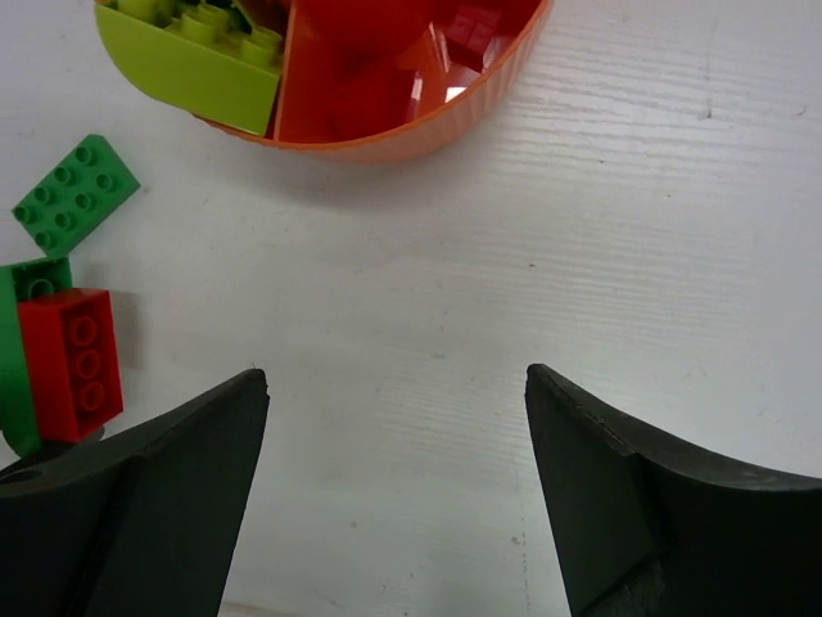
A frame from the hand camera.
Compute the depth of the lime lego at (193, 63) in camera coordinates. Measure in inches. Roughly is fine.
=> 5 in
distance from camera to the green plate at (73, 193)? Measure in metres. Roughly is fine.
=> 0.25 m
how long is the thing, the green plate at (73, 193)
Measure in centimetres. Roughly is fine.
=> 6 cm
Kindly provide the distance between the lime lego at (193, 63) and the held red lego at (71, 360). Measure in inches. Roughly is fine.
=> 6 in
